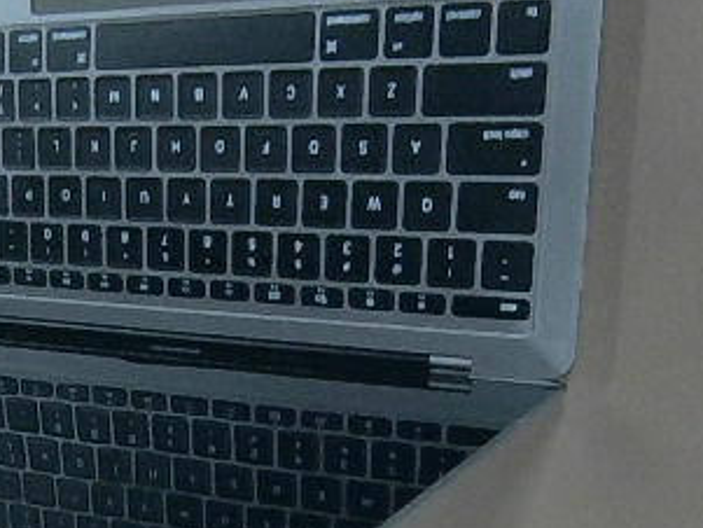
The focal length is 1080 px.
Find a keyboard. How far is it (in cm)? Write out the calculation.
Position in the image: (337, 160)
Opposite edges: (230, 17), (230, 311)
Size in the image = 311 − 17 = 294 px
True size ≈ 10.3 cm
Depth = focal length × true size ÷ size in the image = 1080 × 10.3 ÷ 294 = 37.8 cm
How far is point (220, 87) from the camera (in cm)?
38.5
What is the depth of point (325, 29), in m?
0.364
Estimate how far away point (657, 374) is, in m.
0.341
